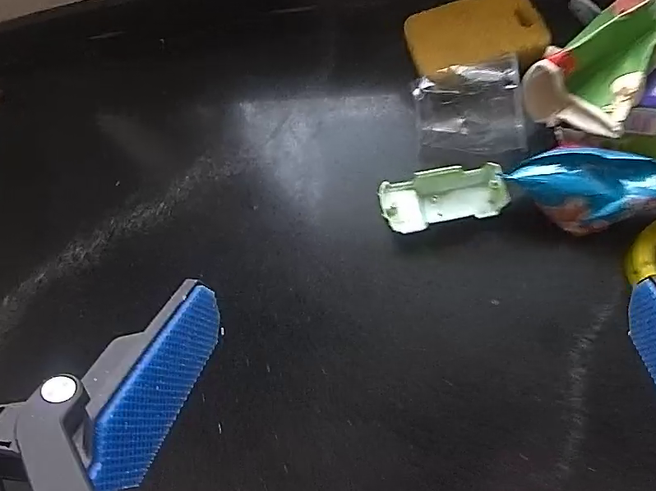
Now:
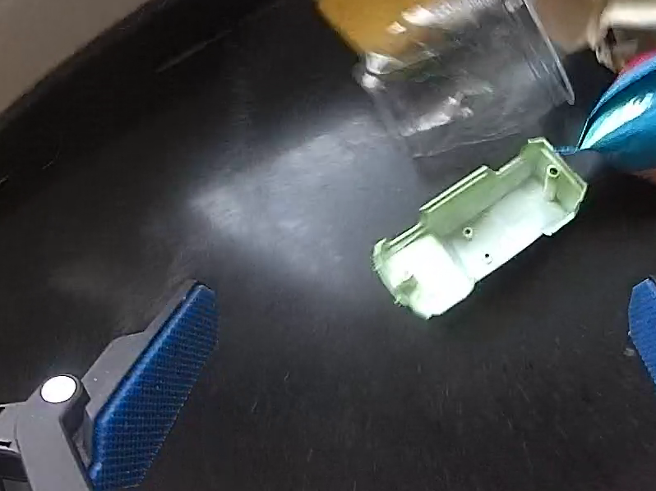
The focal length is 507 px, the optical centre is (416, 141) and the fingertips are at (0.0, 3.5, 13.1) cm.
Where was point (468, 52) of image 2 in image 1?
[475, 100]
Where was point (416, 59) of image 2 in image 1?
[446, 91]
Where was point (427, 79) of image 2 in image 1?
[448, 104]
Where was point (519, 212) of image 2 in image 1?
[468, 199]
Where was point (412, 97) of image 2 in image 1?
[436, 110]
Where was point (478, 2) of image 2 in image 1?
[491, 76]
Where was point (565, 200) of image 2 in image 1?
[496, 203]
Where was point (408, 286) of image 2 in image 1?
[391, 211]
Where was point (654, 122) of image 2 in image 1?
[555, 181]
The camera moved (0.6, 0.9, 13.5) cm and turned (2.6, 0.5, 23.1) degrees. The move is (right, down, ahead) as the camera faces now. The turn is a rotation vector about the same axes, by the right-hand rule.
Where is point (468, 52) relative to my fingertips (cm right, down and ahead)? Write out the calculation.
In image 1: (475, 100)
Lens distortion: small
With the camera's turn undone = (475, 100) rotated by (-2.6, -0.5, -23.1) degrees = (454, 104)
Parallax in y = 104 - 52 = 52 px
Pixels from centre = 104 - 141 = -37 px
Depth = (focal length × move down - pixels from centre × move ahead) / parallax = (507 × 0.9 - (-37) × 13.5) / 52 = (456.3 - (-499.5)) / 52 = 955.8 / 52 = 18.4 cm
Right of the camera = (x - centre x) × depth / focal length = (468 - 416) × 18.4 / 507 = 1.9 cm
Down from the camera = (y - centre y) × depth / focal length = (52 - 141) × 18.4 / 507 = -3.2 cm
From the fingertips = (right, down, depth) - fingertips = (1.9, -3.2, 18.4) - (0.0, 3.5, 13.1) = (1.9, -6.7, 5.3) cm
If I closed now, would that point be between the fingertips? no
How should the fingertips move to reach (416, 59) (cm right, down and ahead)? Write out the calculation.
In image 1: (446, 91)
Lens distortion: small
With the camera's turn undone = (446, 91) rotated by (-2.6, -0.5, -23.1) degrees = (424, 107)
Parallax in y = 107 - 59 = 48 px
Pixels from centre = 107 - 141 = -34 px
Depth = (focal length × move down - pixels from centre × move ahead) / parallax = (507 × 0.9 - (-34) × 13.5) / 48 = (456.3 - (-459)) / 48 = 915.3 / 48 = 19.1 cm
Right of the camera = (x - centre x) × depth / focal length = (416 - 416) × 19.1 / 507 = 0.0 cm
Down from the camera = (y - centre y) × depth / focal length = (59 - 141) × 19.1 / 507 = -3.1 cm
From the fingertips = (right, down, depth) - fingertips = (0.0, -3.1, 19.1) - (0.0, 3.5, 13.1) = (0.0, -6.6, 6.0) cm
If I closed now, would that point be between the fingertips? no
